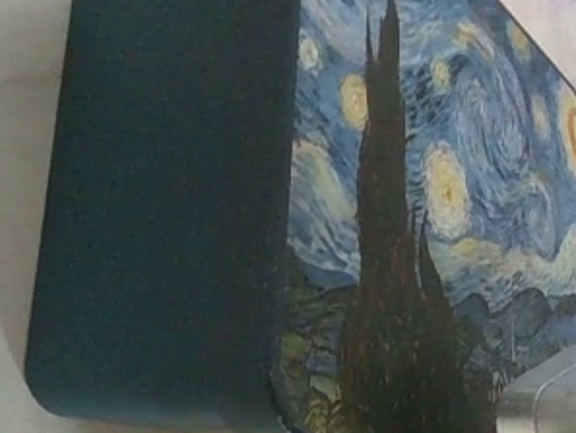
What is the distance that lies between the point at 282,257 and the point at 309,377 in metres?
0.022

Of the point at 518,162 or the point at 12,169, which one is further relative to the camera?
the point at 518,162

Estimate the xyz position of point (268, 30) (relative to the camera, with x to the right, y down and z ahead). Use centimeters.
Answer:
(-0.4, -3.5, 14.5)

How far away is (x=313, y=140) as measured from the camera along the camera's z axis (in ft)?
0.469

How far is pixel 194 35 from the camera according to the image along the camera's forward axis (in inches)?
6.26

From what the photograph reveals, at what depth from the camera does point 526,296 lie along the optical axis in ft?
0.703

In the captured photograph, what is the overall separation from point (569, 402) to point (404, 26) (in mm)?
91

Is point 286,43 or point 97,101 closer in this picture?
point 286,43

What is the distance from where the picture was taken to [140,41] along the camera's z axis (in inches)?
6.75

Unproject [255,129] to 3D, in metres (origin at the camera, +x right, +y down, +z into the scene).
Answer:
(-0.006, -0.016, 0.141)

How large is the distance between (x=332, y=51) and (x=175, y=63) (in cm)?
3.4

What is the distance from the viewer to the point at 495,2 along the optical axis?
22.3 centimetres

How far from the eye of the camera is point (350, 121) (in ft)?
0.504

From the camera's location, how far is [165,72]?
0.163 meters

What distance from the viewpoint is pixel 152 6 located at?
0.172 meters

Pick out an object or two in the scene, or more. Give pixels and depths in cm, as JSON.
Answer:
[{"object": "tin", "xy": [447, 171], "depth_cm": 18.5}]

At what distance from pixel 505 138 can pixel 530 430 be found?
0.100 metres

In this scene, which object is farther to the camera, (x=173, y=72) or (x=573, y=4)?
(x=573, y=4)
